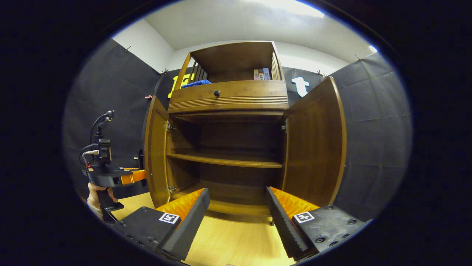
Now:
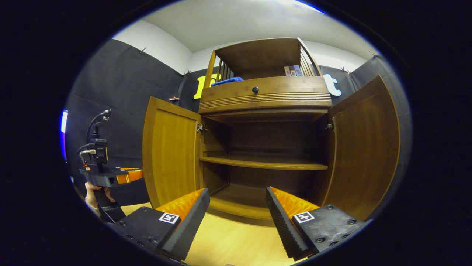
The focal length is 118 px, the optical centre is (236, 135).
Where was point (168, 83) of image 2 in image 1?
[145, 81]
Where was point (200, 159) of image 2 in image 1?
[168, 155]
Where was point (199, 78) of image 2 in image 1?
[174, 77]
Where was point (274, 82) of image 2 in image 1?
[235, 86]
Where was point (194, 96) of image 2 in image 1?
[168, 95]
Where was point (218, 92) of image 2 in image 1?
[185, 95]
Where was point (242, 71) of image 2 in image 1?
[215, 72]
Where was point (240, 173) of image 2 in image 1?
[208, 169]
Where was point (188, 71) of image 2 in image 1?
[166, 70]
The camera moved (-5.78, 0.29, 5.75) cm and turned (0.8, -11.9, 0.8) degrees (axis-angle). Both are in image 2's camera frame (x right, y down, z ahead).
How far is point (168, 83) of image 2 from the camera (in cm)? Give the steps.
Match in image 1: (145, 81)
Lens distortion: too large to triangulate
Depth ≈ 92.8 cm
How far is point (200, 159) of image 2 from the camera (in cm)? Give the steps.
Match in image 1: (168, 155)
Lens distortion: too large to triangulate
Depth ≈ 52.4 cm
